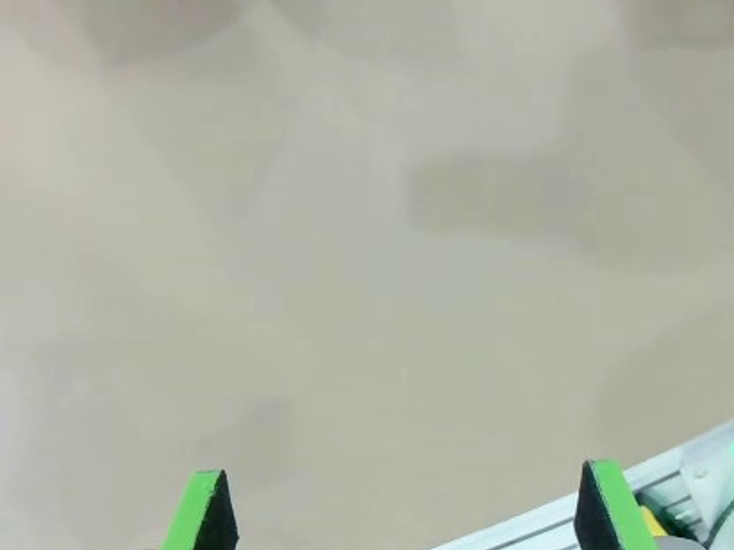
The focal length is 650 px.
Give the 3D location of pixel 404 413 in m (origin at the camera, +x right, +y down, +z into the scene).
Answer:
(0.020, 0.075, 0.347)

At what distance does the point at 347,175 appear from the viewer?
0.308 m

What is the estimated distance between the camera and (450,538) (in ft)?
1.225

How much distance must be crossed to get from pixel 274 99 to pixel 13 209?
18.9cm

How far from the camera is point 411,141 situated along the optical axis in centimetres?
29.6

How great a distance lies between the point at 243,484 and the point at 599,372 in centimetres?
22.8

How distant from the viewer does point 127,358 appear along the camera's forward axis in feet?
1.239

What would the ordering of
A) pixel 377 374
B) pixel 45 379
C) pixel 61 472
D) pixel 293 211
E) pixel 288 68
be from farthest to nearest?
pixel 61 472 > pixel 45 379 > pixel 377 374 > pixel 293 211 > pixel 288 68

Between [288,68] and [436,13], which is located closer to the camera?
[436,13]

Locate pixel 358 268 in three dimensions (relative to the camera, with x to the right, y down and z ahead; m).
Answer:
(-0.004, -0.003, 0.323)

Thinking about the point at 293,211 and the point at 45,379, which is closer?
the point at 293,211

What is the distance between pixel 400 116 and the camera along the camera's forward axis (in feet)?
0.960

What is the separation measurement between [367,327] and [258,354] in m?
0.066

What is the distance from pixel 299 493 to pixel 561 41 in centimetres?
29.5

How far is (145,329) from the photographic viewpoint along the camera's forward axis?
0.367 metres

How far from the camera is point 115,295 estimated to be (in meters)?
0.364

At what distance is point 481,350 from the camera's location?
1.063 ft

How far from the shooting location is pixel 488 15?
26.8 cm

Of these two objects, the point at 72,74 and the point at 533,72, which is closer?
the point at 533,72

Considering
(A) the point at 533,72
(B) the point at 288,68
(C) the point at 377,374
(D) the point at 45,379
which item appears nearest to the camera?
(A) the point at 533,72

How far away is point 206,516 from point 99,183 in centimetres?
27.2

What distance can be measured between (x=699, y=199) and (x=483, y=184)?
0.338 feet

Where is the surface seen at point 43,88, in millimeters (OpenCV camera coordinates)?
(-185, -107, 328)
